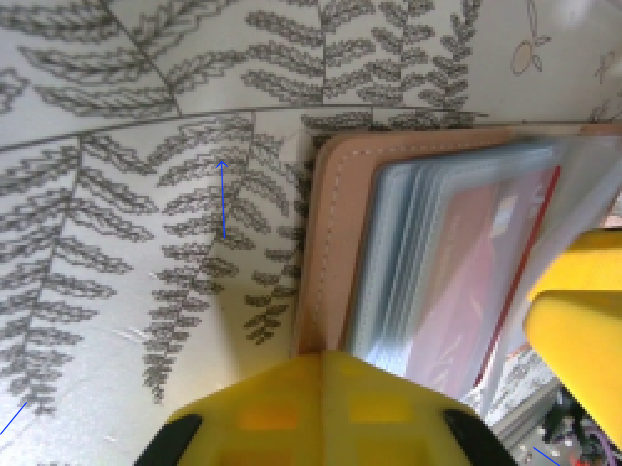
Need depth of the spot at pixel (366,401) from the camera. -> About 0.071 metres.
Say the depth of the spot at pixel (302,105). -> About 0.064 metres.
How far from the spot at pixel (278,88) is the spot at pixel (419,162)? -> About 0.031 metres.
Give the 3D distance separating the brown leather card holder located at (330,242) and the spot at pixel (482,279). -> About 0.053 metres.
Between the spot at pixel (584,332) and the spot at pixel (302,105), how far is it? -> About 0.088 metres.
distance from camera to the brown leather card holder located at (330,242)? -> About 0.075 metres.
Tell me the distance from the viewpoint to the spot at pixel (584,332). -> About 0.093 metres.
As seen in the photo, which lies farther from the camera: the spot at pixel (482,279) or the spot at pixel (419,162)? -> The spot at pixel (482,279).
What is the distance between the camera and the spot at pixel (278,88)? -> About 0.060 metres.
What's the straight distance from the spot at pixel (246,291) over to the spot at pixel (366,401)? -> About 0.031 metres.
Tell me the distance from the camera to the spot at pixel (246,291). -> About 0.074 metres.
